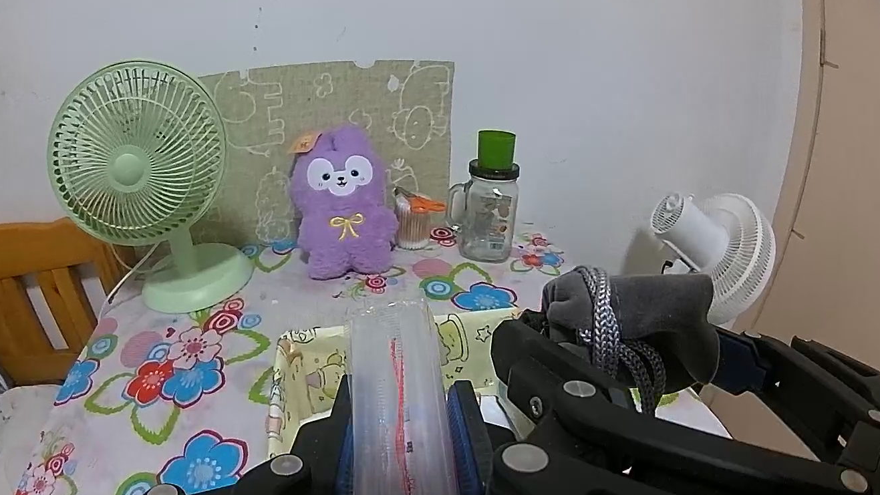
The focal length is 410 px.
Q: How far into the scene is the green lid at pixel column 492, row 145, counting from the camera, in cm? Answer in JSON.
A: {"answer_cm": 51.8}
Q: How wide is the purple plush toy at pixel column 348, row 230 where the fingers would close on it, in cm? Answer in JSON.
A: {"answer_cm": 11.6}
